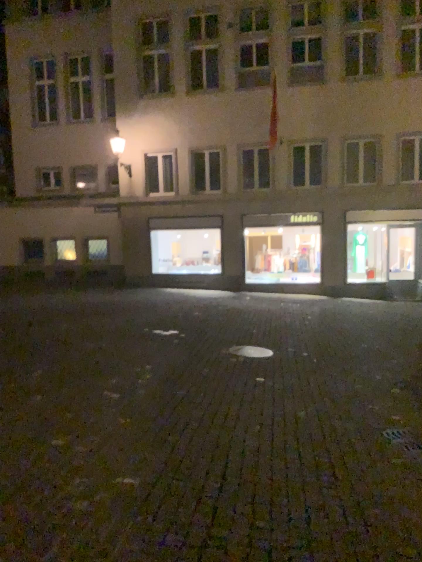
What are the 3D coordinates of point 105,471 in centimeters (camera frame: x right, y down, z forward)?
(-75, 141, 336)

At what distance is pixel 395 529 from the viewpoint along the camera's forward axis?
278 centimetres

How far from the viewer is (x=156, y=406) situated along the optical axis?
4.88 meters

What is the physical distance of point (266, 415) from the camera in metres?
4.75

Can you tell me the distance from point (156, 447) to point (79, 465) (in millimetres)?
647

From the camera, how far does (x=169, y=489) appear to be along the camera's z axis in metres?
3.16

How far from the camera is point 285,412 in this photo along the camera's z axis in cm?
483

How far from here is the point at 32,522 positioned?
271 cm

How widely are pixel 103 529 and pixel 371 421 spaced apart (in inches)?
115

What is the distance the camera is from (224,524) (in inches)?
110

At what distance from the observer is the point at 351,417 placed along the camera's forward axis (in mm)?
4738

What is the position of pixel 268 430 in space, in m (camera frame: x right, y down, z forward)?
(0.53, 1.43, 4.33)

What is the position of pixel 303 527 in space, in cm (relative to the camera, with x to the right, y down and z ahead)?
(55, 149, 278)

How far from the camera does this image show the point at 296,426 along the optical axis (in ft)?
14.6
